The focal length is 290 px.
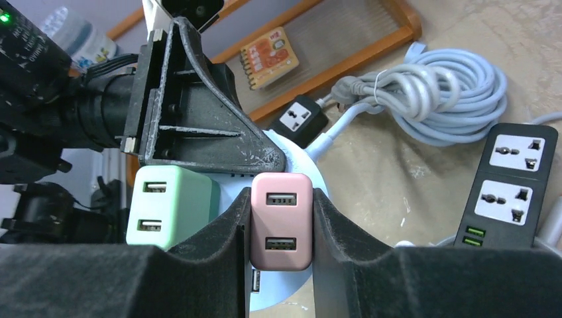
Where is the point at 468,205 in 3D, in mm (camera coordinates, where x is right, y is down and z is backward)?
(158, 36, -247)

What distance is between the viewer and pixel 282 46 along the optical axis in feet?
1.48

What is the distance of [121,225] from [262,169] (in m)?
0.43

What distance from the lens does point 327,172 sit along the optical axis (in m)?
0.36

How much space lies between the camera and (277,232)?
0.09 m

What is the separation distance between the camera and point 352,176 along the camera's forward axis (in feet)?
1.13

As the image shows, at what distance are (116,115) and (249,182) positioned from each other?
4.39 inches

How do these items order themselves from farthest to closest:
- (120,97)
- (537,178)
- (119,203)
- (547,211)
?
1. (119,203)
2. (547,211)
3. (537,178)
4. (120,97)

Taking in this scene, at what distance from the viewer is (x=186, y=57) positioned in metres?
0.19

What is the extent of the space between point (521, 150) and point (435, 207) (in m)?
0.09

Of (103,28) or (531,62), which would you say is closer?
(531,62)

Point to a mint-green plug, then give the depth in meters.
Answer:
(171, 205), 0.122 meters

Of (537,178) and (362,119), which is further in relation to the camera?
(362,119)

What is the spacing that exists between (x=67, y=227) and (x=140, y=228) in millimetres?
393

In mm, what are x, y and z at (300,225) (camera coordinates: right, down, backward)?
(5, 20, -94)

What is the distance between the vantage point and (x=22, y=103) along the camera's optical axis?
0.19 meters

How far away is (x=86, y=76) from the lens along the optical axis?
213 mm

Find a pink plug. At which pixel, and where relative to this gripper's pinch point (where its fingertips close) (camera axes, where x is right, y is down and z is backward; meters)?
(281, 222), offset (0.000, 0.005, 0.053)

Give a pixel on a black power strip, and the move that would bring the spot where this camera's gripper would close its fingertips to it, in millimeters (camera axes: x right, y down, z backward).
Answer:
(510,179), offset (192, -2, -91)

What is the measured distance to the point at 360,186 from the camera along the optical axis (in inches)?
13.27
